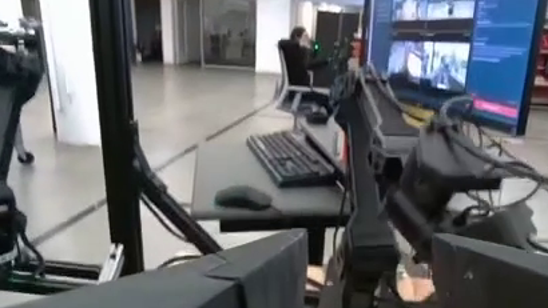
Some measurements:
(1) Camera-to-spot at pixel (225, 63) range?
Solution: approximately 567.4 centimetres
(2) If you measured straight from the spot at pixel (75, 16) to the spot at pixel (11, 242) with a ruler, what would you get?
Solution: approximately 380.3 centimetres
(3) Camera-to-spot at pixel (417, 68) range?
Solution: approximately 109.7 centimetres
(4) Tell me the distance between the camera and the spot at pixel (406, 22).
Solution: approximately 113.5 centimetres
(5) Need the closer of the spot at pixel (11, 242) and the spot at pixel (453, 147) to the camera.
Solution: the spot at pixel (453, 147)
